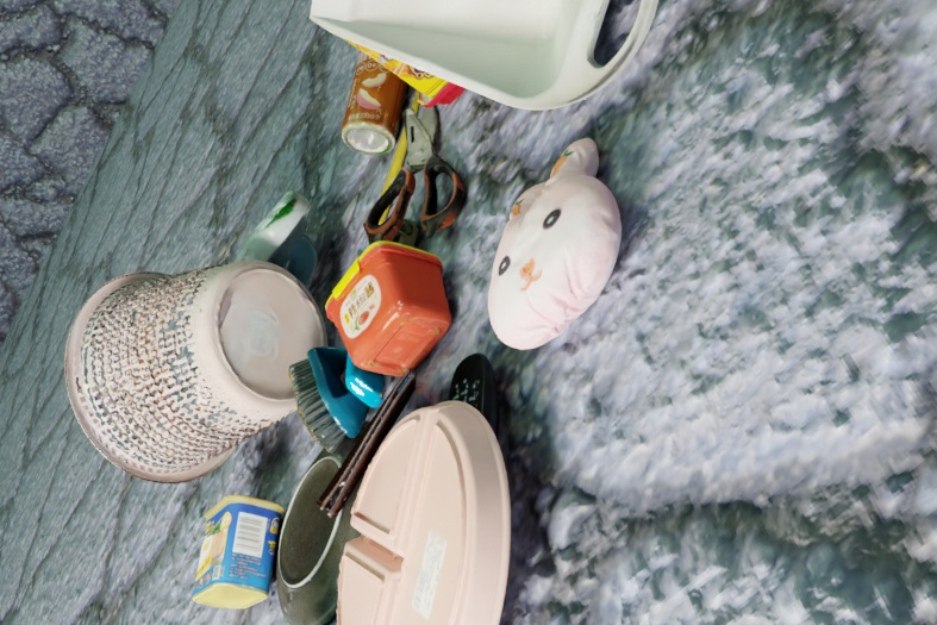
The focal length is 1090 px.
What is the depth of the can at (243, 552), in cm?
100.4
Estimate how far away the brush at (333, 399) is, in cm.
95.3
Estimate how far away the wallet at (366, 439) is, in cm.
83.3
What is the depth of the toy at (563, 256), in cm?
73.6
